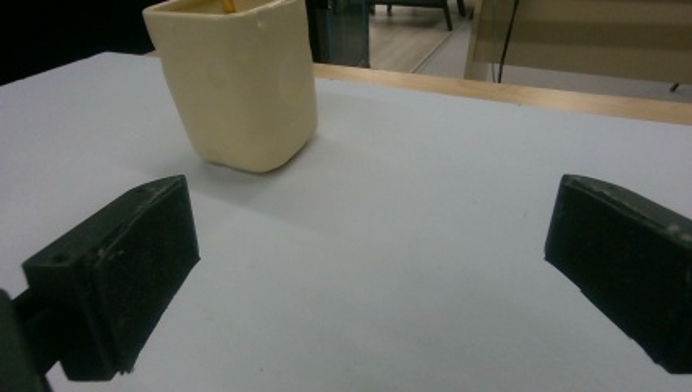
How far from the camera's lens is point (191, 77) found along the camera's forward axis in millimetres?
227

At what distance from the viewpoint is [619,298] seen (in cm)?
6.7

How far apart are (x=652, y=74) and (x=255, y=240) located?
5.004 feet

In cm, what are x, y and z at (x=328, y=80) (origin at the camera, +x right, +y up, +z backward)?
(-1.9, 13.3, -41.0)

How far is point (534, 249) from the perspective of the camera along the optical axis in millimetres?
195

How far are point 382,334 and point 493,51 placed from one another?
146.8 cm

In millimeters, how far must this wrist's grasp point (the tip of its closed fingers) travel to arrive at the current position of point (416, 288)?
84

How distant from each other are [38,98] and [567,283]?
551mm

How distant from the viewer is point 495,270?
186mm

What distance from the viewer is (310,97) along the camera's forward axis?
0.898 ft

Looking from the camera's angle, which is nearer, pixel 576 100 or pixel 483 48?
pixel 576 100

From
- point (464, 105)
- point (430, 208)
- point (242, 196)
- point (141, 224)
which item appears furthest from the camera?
point (464, 105)

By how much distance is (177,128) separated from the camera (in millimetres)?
338

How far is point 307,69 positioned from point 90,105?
0.289 m

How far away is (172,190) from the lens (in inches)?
3.13

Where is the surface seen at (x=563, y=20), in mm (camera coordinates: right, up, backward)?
(756, 606, -1218)

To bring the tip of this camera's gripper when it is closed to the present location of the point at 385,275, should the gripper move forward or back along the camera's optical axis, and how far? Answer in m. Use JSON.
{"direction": "forward", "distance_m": 0.076}

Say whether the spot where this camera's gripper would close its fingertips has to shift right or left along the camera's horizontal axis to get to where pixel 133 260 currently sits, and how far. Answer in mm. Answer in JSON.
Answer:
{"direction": "left", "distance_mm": 48}

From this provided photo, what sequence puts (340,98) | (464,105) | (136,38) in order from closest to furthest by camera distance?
(464,105), (340,98), (136,38)

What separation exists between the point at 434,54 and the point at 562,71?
4.306ft

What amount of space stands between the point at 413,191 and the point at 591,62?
1.392 m

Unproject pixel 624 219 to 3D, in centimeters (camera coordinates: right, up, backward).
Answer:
(5.1, -0.4, -6.4)

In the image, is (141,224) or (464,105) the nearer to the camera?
(141,224)

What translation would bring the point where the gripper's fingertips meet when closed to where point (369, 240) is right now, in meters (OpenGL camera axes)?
(0.005, -0.020, -0.096)

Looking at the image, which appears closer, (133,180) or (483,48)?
(133,180)

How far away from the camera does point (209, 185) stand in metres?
0.262

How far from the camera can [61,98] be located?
410mm
